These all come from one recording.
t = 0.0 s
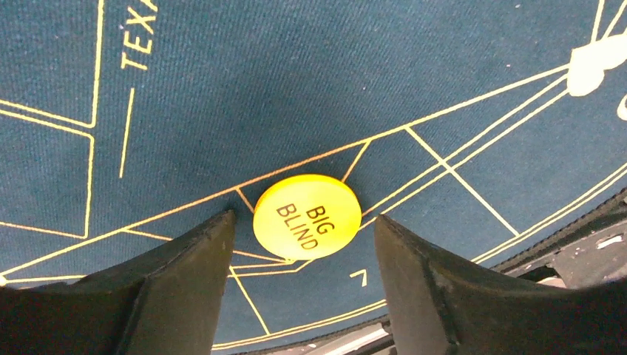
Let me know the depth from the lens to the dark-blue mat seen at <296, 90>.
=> 0.114 m
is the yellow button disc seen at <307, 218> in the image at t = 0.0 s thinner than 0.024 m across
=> No
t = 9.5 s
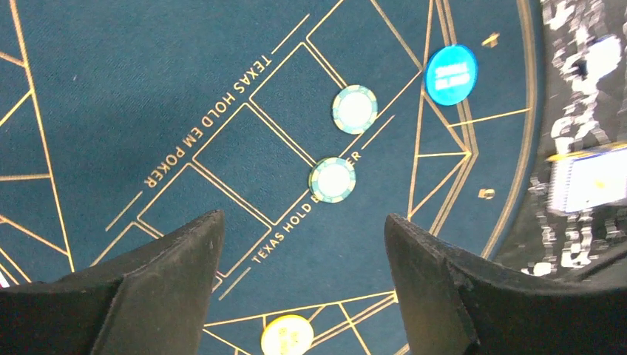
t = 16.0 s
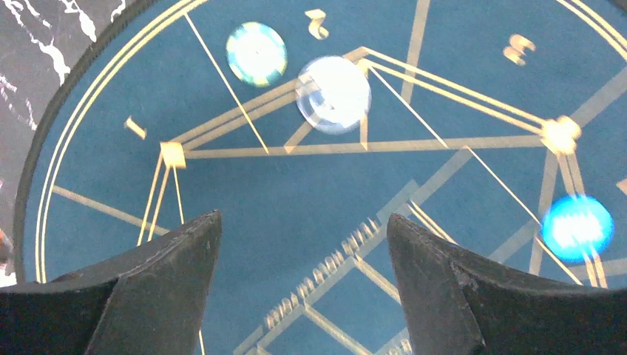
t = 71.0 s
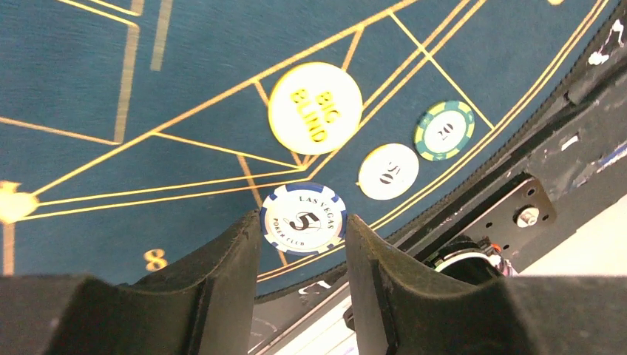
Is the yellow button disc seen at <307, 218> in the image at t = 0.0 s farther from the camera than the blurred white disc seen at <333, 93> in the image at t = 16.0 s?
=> No
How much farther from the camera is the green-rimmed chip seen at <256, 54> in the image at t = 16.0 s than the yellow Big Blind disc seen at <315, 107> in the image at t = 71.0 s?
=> 0.048 m
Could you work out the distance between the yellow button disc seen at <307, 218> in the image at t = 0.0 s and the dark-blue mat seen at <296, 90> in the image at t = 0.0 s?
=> 0.059 m
